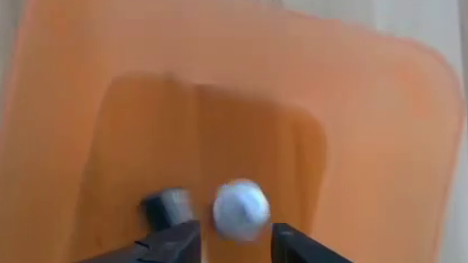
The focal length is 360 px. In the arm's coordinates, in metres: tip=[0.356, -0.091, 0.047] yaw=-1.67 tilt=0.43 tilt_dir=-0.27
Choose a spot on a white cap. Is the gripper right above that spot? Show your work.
White cap: pixel (240, 209)
Spot straight below the gripper: (222, 225)
Gap right in the image ≈ 0.007 m
Gap up in the image ≈ 0.007 m
Image right, in the arm's axes = (cos(yaw), sin(yaw)) = (cos(-1.67), sin(-1.67)) = (-0.099, -0.995)
Image up, in the arm's axes = (-sin(yaw), cos(yaw)) = (0.995, -0.099)
Move = gap right × image right + gap up × image up = 0.007 × (-0.099, -0.995) + 0.007 × (0.995, -0.099) = (0.006, -0.008) m
New position = tip + move = (0.356, -0.091) + (0.006, -0.008) = (0.362, -0.099) m
Distance to move = √(0.006² + (-0.008)²) = 0.010 m
Lined up (within 0.02 m)? 0.010 < 0.02, so yes
